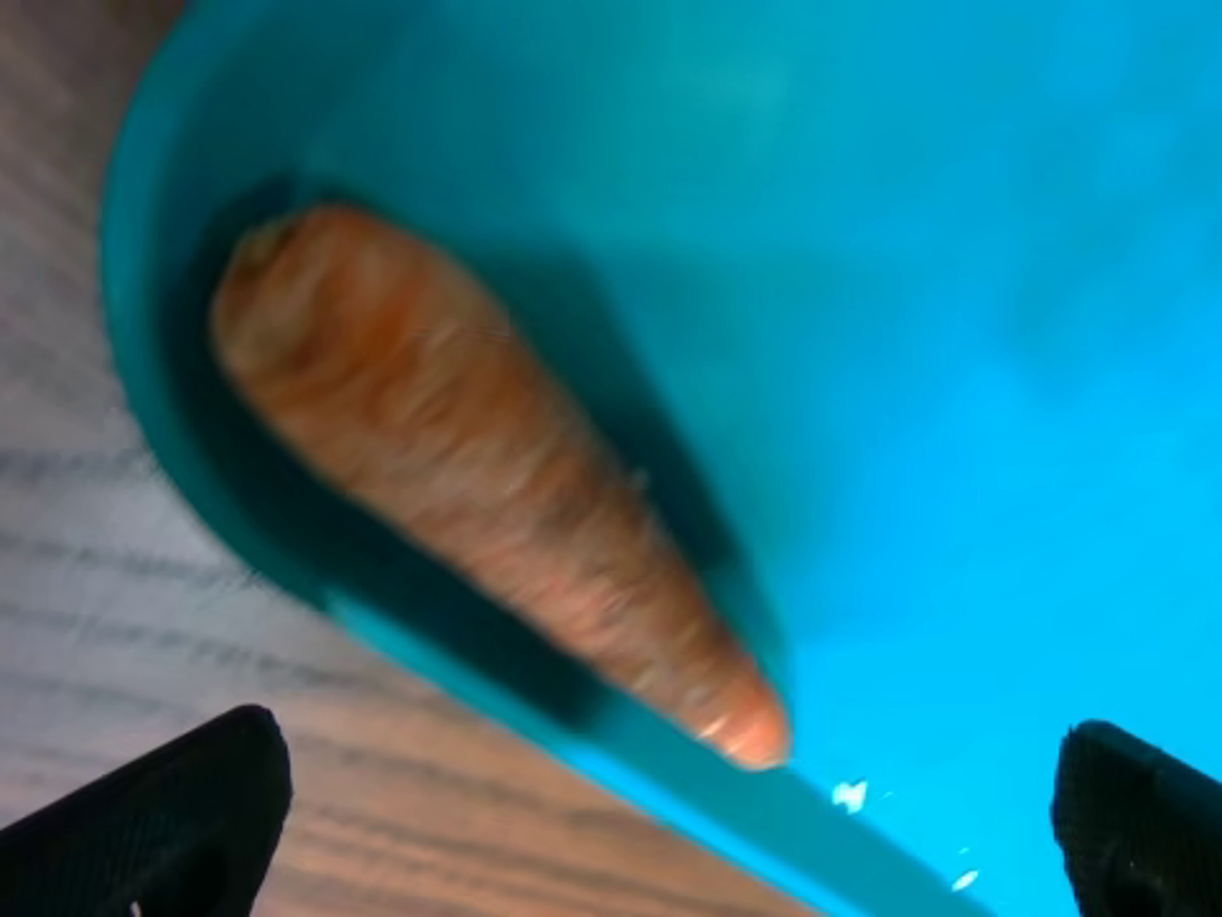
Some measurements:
Which horizontal direction in the frame leads the carrot to the large teal tray at (x=991, y=278)? Format: JSON
=> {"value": "right"}
Does the carrot exceed the width that fits between gripper fingers opened to 1 cm? Format: JSON
=> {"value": true}
